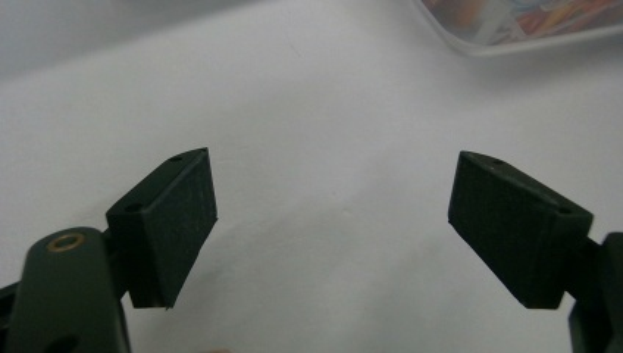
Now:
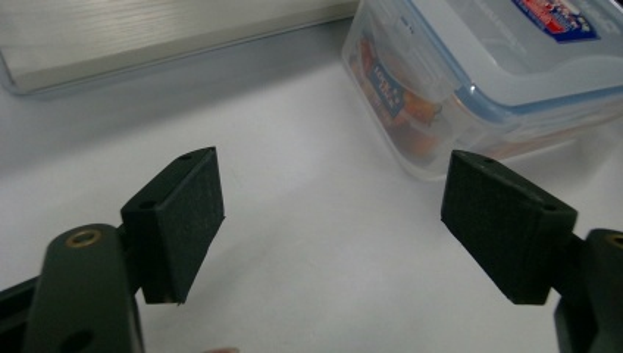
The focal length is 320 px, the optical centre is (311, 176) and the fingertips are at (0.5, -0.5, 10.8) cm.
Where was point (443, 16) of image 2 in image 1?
out of view
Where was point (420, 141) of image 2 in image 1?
[466, 7]
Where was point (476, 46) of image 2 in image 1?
out of view
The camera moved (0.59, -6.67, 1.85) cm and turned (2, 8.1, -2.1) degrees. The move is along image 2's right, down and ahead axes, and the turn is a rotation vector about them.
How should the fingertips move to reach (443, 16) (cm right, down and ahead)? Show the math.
Match in image 1: out of view, so can't triangulate
Estimated depth ≈ 15.2 cm
Right of the camera = (x - centre x) * depth / focal length = (443 - 311) * 15.2 / 320 = 6.3 cm
Down from the camera = (y - centre y) * depth / focal length = (16 - 176) * 15.2 / 320 = -7.6 cm
Offset = (right, down, depth) - fingertips = (6.3, -7.6, 15.2) - (0.5, -0.5, 10.8) = (5.8, -7.1, 4.4) cm
Would closing now pinch that exact spot? no
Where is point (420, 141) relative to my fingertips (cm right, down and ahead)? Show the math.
Match in image 1: (466, 7)
Lens distortion: small
Corrected for the turn = (466, 7) rotated by (-2, -8.1, 2.1) degrees = (417, 34)
Parallax in y = 34 - 141 = -107 px
Pixels from centre = 34 - 176 = -142 px
Depth = (focal length * move down - pixels from centre * move ahead) / parallax = (320 * (-6.67) - (-142) * 1.85) / (-107) = (-2134.4 - (-262.7)) / (-107) = -1871.7 / (-107) = 17.5 cm
Right of the camera = (x - centre x) * depth / focal length = (420 - 311) * 17.5 / 320 = 6.0 cm
Down from the camera = (y - centre y) * depth / focal length = (141 - 176) * 17.5 / 320 = -1.9 cm
Offset = (right, down, depth) - fingertips = (6.0, -1.9, 17.5) - (0.5, -0.5, 10.8) = (5.5, -1.4, 6.7) cm
Would closing now pinch that exact spot? no
